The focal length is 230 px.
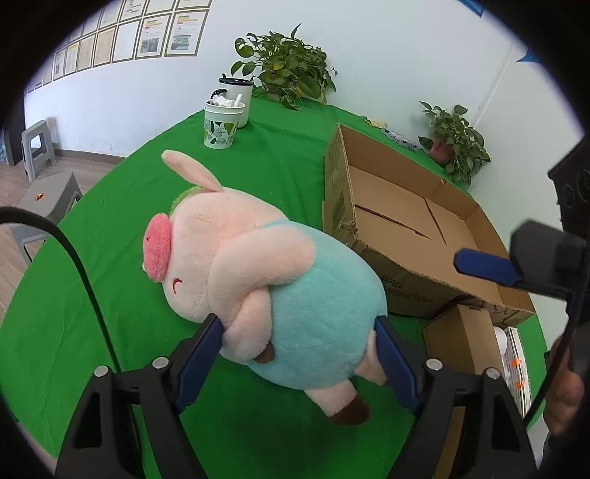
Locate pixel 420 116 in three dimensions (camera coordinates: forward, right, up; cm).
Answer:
(100.1, 72.1, 81.8)

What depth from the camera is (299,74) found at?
73.6 centimetres

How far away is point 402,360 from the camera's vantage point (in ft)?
0.248

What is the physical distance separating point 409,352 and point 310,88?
3.408ft

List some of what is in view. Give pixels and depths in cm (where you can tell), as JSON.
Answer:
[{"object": "teal romper", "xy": [326, 307], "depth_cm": 10.8}, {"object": "open brown cardboard box", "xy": [406, 217], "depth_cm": 39.6}, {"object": "green table cloth", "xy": [58, 313]}]

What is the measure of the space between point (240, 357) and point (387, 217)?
0.339m

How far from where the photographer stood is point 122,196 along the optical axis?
8.92 inches

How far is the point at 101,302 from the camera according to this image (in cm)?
14.7

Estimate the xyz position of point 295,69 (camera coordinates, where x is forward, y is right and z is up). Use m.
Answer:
(0.717, -0.004, 0.789)

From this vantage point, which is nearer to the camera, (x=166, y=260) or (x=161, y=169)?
(x=166, y=260)

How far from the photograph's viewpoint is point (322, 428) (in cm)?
14.7

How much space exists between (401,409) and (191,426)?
0.614 ft

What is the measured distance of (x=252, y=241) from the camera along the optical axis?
0.103 m

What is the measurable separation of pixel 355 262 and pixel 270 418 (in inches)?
5.23

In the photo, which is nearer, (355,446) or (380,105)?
(355,446)

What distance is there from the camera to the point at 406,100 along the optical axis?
952 millimetres

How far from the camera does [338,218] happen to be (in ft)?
0.764

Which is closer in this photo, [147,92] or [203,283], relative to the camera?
[203,283]
